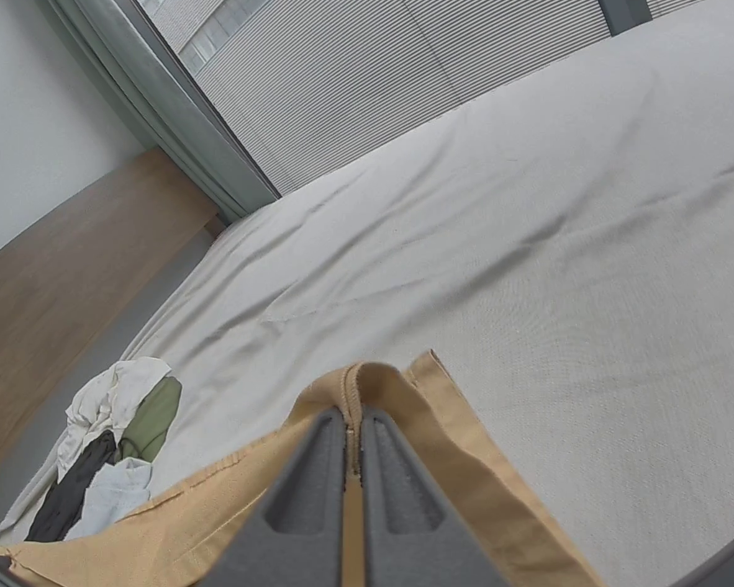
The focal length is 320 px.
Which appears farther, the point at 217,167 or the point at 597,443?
the point at 217,167

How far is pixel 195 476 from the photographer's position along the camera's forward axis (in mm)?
296

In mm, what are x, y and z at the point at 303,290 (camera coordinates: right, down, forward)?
(-94, -3, 471)

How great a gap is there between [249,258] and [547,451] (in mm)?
745

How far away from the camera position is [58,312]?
697 millimetres

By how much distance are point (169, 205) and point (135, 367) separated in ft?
2.700

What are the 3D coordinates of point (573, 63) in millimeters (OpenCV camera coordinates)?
(488, -504, 547)

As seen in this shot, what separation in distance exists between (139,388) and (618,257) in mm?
647

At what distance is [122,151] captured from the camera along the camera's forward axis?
100.6cm

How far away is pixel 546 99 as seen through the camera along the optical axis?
49.1 cm

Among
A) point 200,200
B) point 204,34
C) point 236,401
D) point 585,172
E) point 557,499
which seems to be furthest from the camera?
point 200,200

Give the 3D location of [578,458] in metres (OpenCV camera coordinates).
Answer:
(0.115, 0.094, 0.153)

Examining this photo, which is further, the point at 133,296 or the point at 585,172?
the point at 133,296

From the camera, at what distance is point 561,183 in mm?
310

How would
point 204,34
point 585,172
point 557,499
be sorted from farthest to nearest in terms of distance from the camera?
1. point 204,34
2. point 585,172
3. point 557,499

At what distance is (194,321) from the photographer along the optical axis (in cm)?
65.2

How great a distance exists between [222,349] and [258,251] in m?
0.354

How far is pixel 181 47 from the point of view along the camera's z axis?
2.969ft

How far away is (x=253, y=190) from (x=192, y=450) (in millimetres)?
1044

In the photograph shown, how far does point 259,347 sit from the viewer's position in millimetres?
427

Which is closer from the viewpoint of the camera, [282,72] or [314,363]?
[314,363]

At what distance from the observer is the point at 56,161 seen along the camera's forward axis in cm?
76.9

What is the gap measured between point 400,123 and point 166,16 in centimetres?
103.1
